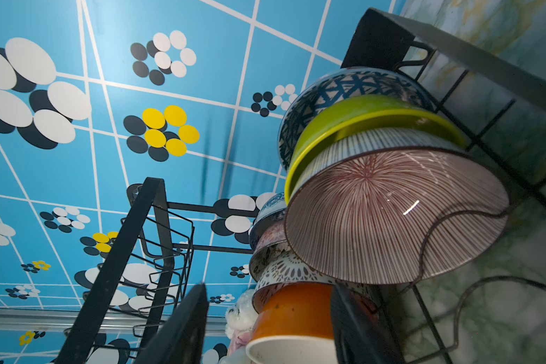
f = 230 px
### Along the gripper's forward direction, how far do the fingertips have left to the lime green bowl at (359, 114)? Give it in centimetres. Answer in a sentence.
In the gripper's forward direction, the gap from the tips to the lime green bowl at (359, 114) measures 6 cm.

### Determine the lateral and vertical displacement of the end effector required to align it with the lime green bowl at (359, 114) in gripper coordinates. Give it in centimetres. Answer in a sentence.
To line the gripper up with the lime green bowl at (359, 114) in its own frame, it should move 5 cm to the right and 5 cm up.

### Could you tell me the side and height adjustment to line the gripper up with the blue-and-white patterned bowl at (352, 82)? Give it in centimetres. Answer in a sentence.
To line the gripper up with the blue-and-white patterned bowl at (352, 82), it should move 6 cm to the right and 6 cm up.

